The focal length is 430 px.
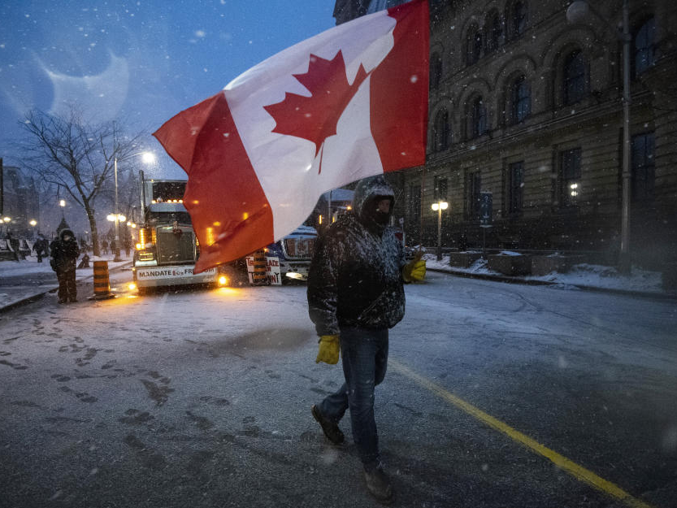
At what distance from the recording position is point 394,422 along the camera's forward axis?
361cm

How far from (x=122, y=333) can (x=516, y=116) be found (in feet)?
87.7

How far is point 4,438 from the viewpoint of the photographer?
342 cm

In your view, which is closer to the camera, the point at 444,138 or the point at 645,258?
the point at 645,258

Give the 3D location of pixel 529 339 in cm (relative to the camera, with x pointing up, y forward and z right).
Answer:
(-130, 648, 291)

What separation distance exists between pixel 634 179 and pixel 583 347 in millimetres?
17335

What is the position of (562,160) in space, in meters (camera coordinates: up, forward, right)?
(5.17, 23.55, 12.41)

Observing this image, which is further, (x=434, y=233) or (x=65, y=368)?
(x=434, y=233)

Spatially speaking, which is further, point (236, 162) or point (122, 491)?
point (236, 162)

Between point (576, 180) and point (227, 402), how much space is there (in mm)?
23506

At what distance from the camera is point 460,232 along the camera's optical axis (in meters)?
30.6

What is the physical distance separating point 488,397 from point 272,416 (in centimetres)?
205

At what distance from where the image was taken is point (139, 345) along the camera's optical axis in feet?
21.2

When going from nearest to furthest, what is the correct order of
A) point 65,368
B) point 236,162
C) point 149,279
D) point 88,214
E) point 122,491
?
point 122,491 → point 236,162 → point 65,368 → point 149,279 → point 88,214

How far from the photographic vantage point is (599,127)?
2109 cm

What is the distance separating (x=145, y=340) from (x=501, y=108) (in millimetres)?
27028

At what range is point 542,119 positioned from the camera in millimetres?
24340

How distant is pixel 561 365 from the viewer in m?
5.12

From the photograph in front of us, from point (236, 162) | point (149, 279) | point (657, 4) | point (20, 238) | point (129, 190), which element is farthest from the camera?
point (129, 190)

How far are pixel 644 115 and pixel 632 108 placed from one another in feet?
2.16

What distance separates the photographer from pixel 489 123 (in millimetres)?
28590

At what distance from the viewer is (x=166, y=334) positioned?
283 inches

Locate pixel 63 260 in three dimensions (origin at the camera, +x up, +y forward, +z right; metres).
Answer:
(-0.17, 11.00, -7.01)
